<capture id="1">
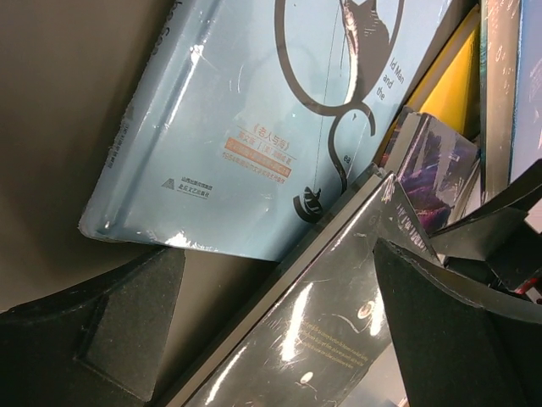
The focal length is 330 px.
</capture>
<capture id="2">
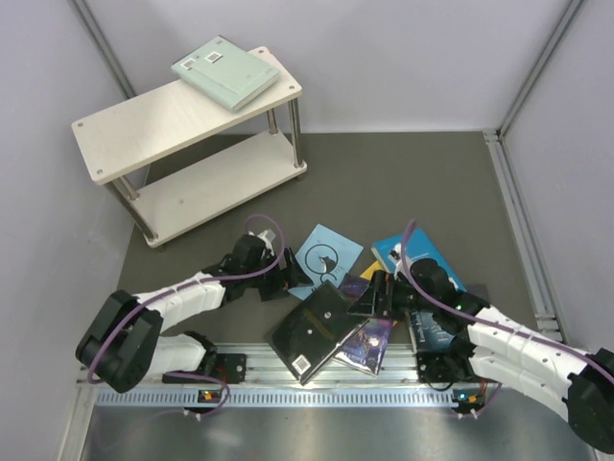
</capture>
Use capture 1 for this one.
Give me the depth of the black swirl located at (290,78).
roughly 14.0 cm
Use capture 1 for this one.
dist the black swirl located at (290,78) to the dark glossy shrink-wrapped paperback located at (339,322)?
roughly 15.0 cm
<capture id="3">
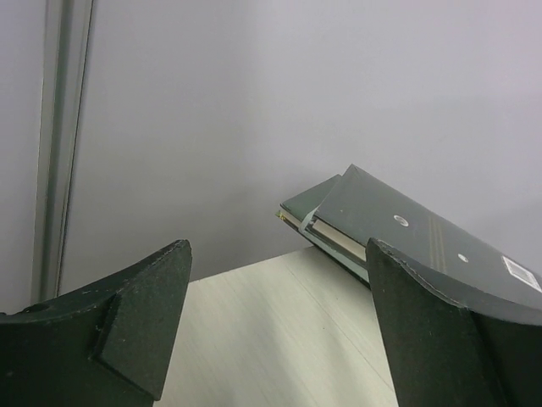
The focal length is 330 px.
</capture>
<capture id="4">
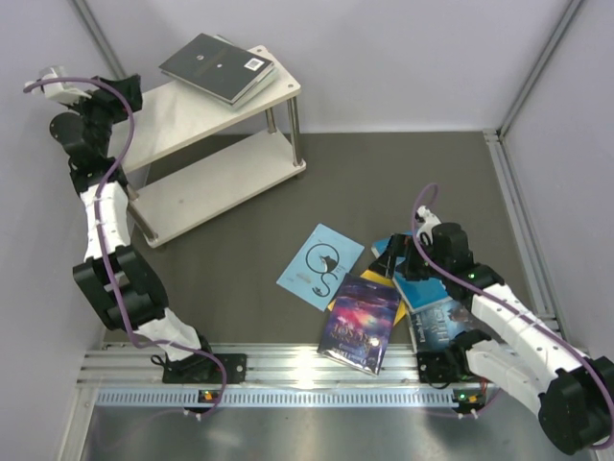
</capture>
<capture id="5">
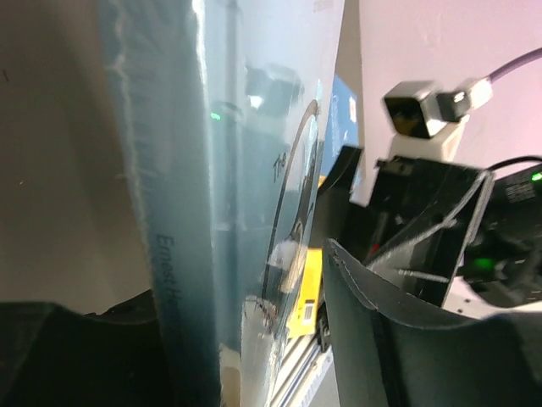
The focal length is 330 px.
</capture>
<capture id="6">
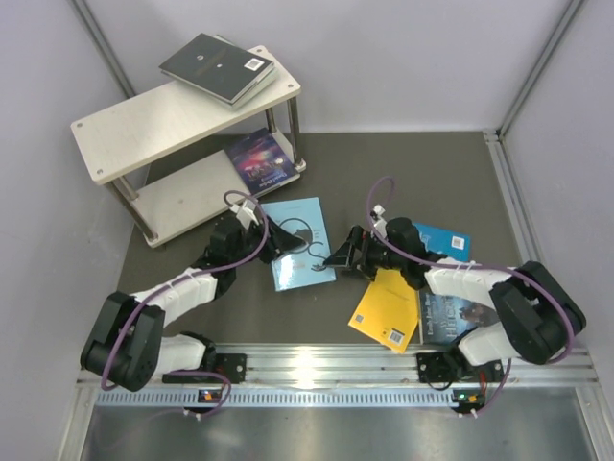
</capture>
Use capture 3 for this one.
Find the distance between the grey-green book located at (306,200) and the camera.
roughly 32.4 cm
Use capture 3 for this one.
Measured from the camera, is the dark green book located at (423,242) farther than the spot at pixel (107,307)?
yes
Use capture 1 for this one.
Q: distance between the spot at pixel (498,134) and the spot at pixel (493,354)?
roughly 26.6 cm
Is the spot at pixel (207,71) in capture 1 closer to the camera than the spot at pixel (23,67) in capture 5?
yes
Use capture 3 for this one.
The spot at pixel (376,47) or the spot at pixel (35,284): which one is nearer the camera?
the spot at pixel (376,47)
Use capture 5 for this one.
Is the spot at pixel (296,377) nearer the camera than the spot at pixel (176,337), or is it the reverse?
the spot at pixel (176,337)
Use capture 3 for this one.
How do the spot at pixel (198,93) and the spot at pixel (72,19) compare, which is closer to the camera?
the spot at pixel (72,19)
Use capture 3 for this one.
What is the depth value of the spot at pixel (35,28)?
roughly 26.7 cm
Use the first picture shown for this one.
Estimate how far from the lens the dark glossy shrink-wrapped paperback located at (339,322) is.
roughly 20.9 cm
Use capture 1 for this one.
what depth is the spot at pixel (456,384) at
roughly 8.0 cm
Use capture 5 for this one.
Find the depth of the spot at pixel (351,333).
roughly 8.9 cm
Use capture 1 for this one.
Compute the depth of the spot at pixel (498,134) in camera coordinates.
roughly 27.3 cm
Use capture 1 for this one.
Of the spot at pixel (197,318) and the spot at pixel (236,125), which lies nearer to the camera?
the spot at pixel (236,125)
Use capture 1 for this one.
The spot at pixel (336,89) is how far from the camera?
roughly 16.2 cm
